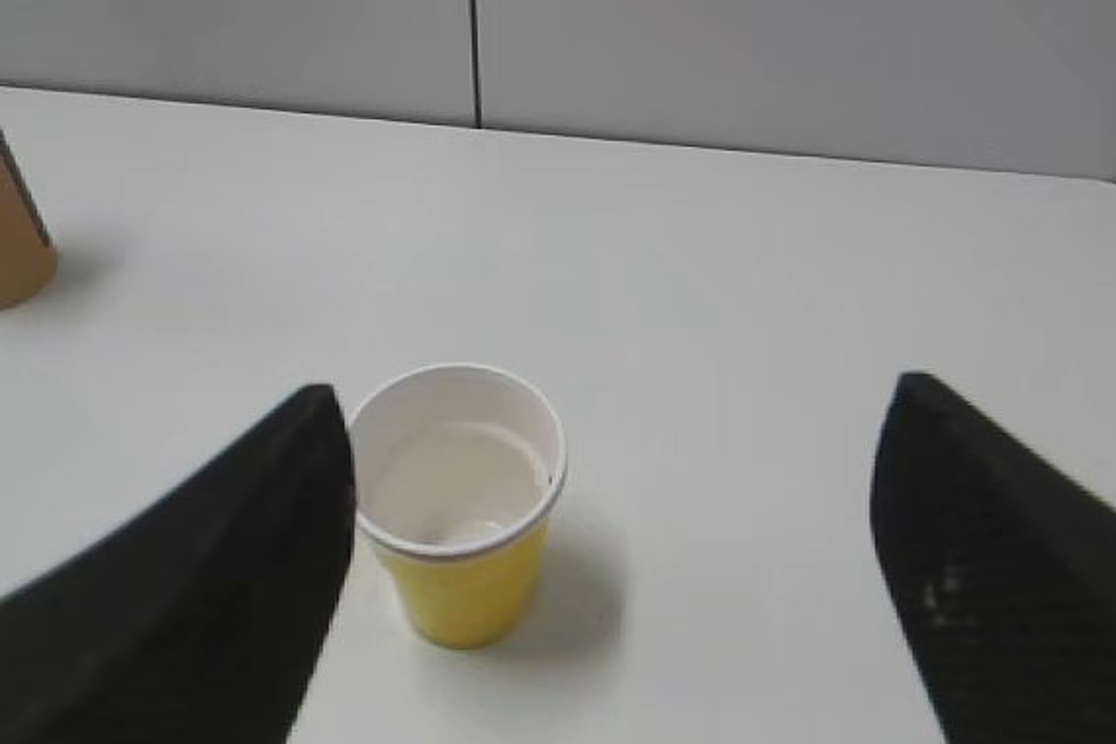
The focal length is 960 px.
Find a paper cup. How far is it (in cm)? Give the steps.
Location: (459, 445)
Opposite edges: (452, 365), (473, 644)
Apparent size = √((473 − 452)² + (644 − 365)²) = 280 px
True size ≈ 9.4 cm
Distance = focal length × true size ÷ apparent size = 960 × 9.4 ÷ 280 = 32.2 cm
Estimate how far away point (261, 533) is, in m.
0.092
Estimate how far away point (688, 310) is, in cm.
45.8
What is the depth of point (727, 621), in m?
0.344
